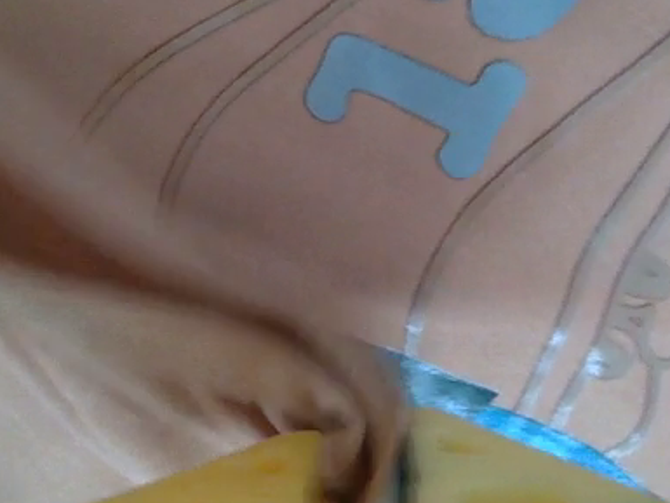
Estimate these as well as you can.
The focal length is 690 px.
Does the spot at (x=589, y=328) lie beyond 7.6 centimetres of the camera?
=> yes
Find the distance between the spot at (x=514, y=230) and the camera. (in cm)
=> 10.5 centimetres
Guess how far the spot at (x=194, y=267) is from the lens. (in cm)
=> 10.2 centimetres
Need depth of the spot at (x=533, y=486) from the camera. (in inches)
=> 2.7 inches
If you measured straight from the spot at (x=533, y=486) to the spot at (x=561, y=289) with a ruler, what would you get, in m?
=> 0.048 metres
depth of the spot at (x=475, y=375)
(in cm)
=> 11.5 centimetres
